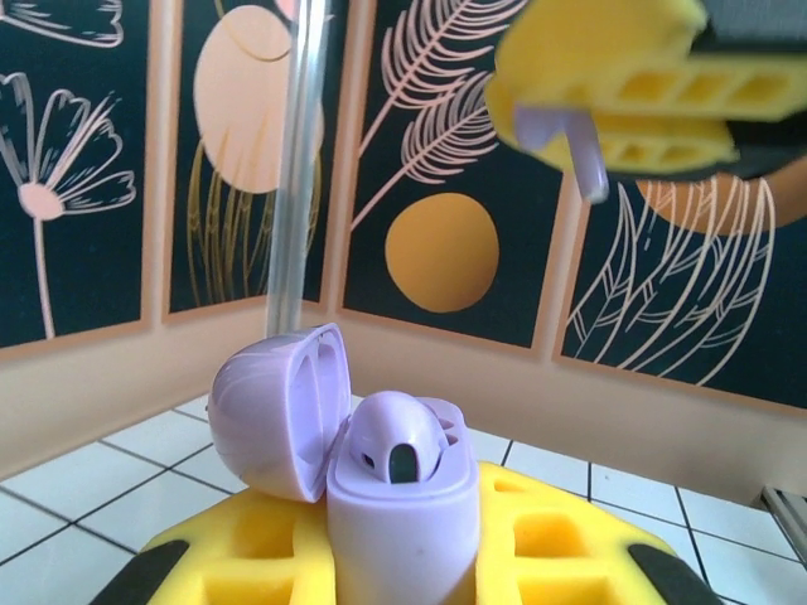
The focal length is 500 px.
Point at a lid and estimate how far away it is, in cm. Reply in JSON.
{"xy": [279, 409], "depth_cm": 6.4}
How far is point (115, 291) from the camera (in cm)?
55.4
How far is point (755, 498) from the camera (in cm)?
63.7
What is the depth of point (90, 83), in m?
0.48
